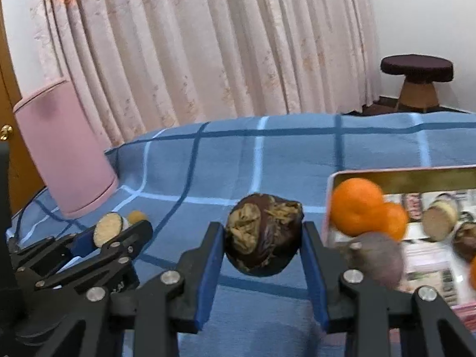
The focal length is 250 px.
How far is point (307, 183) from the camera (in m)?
0.295
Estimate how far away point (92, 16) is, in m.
0.721
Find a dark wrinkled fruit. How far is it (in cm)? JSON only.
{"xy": [263, 238], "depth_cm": 10.5}
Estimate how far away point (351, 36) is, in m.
1.811
